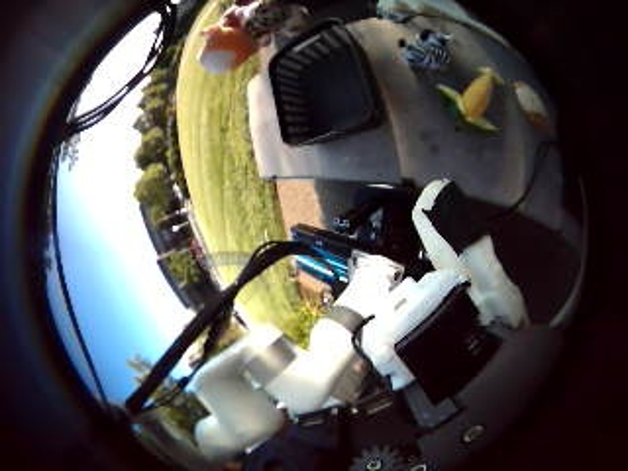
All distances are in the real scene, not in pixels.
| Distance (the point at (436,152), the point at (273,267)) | 270.3 cm. |
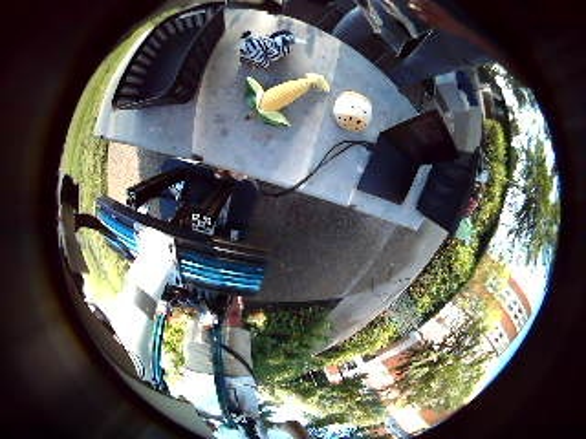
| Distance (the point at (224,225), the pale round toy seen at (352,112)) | 71.8 cm. |
